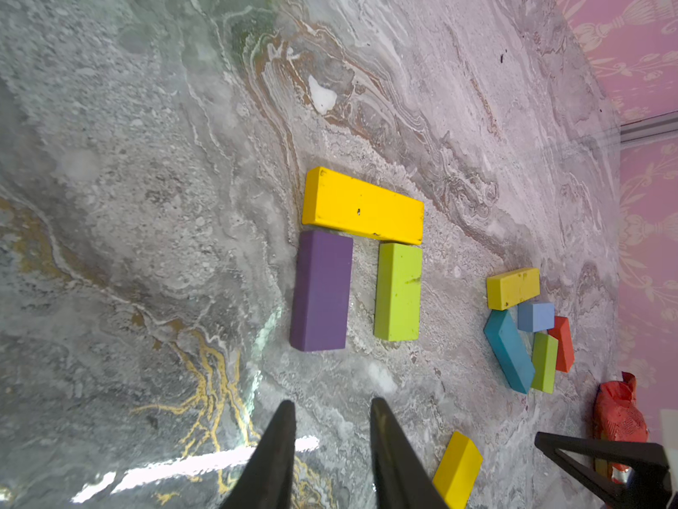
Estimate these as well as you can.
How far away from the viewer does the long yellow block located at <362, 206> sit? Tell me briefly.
173 millimetres or so.
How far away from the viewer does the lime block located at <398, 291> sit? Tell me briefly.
191 millimetres or so.
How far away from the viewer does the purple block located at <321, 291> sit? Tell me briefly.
155 millimetres or so.
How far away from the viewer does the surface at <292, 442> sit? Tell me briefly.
87 millimetres or so.
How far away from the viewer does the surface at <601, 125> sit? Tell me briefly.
536 millimetres or so.
